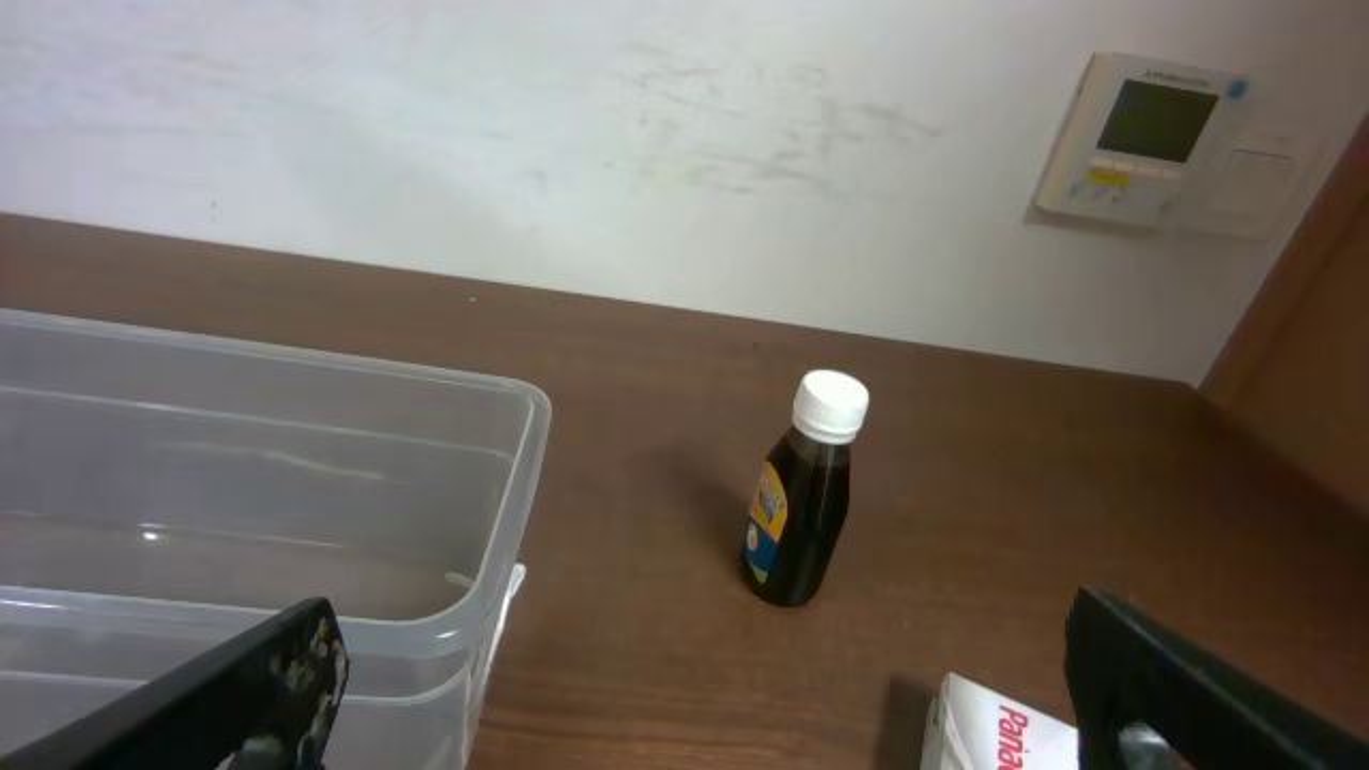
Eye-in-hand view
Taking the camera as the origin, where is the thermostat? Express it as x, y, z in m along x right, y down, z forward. (0.396, -0.224, 0.575)
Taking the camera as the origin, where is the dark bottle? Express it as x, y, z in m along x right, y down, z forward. (0.054, 0.050, 0.308)
